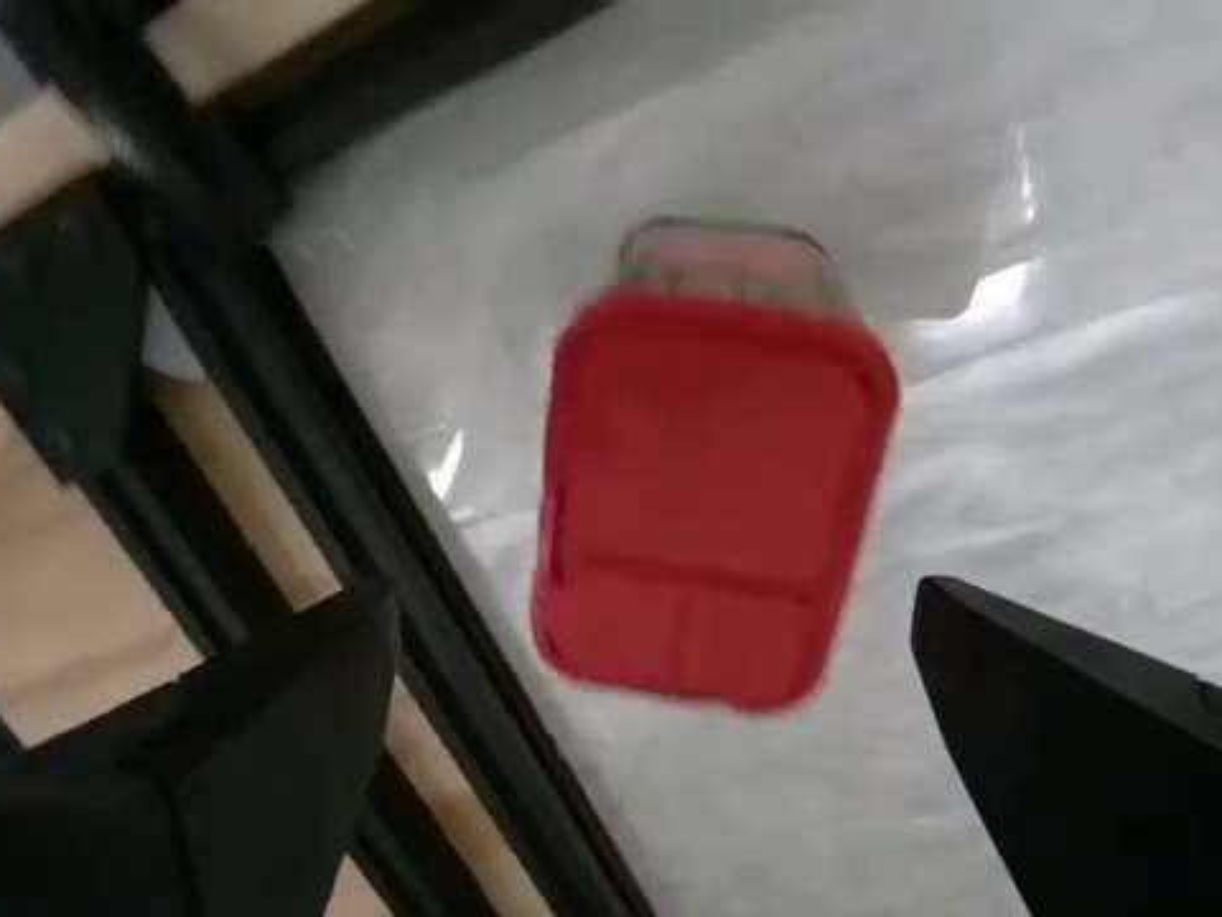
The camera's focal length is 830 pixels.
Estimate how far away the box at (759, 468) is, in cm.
11.6
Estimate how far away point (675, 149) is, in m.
0.179
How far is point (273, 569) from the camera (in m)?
0.239
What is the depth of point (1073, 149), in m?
0.167
